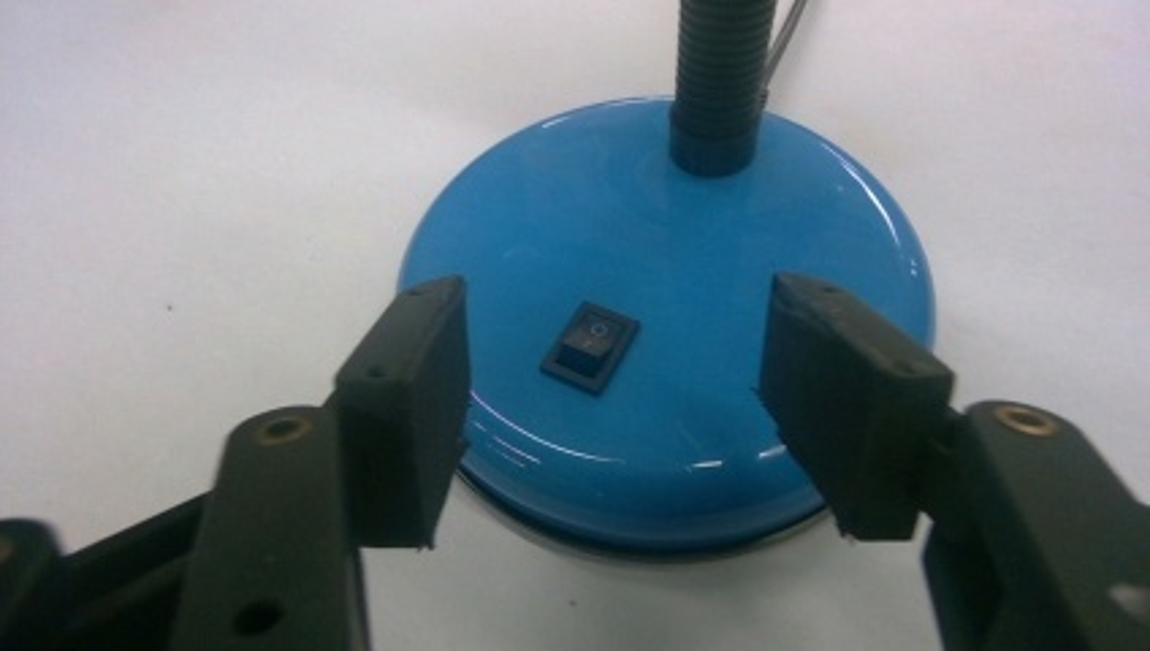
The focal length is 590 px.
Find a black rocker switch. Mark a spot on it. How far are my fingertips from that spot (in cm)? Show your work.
Where the fingertips would meet: pixel (620, 359), depth ≈ 11.2 cm
Black rocker switch: pixel (584, 356), depth ≈ 13.0 cm
Forward = object depth - fingertip depth = 13.0 - 11.2 = 1.8 cm
Right of the fingertips ≈ -0.7 cm
Down from the fingertips ≈ 0.0 cm
Distance = √(forward² + right² + down²) = √(1.8² + (-0.7)² + 0.0²) = 1.9 cm
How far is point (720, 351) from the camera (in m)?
0.132
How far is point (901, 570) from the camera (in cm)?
12.5
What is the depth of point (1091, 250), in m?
0.168
